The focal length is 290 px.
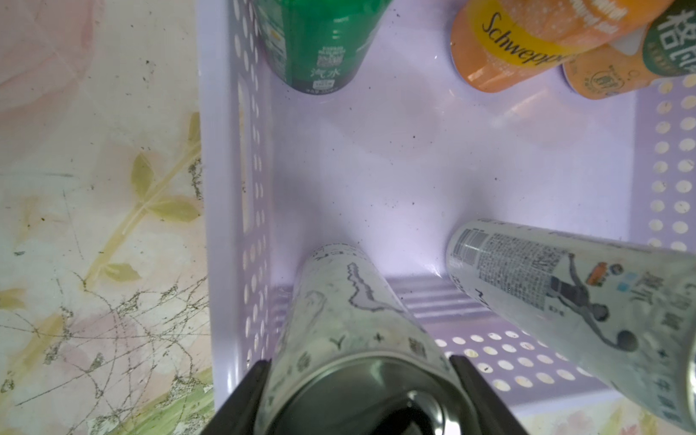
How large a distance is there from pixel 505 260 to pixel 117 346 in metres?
0.247

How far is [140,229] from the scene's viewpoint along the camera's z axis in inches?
7.50

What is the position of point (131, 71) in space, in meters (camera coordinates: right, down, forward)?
(-0.133, -0.085, 0.182)

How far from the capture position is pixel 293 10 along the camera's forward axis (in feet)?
0.339

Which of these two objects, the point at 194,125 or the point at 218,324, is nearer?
the point at 218,324

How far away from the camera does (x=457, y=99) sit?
21.3 cm

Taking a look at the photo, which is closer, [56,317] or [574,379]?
[574,379]

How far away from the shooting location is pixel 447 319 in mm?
226

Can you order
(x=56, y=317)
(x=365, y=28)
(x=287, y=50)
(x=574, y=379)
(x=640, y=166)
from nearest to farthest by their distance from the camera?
(x=365, y=28) < (x=287, y=50) < (x=574, y=379) < (x=56, y=317) < (x=640, y=166)

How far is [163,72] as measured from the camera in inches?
7.29

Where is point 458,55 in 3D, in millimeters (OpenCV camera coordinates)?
(78, -107, 197)

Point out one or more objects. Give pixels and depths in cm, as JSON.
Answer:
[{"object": "basket", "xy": [398, 162], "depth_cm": 21.0}]

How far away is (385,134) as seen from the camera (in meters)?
0.207

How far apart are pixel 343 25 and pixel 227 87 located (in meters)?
0.051

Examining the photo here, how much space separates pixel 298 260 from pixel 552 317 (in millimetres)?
150

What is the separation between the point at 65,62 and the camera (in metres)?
0.177

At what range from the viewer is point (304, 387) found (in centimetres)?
6.4

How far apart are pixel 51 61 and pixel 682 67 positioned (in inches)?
14.81
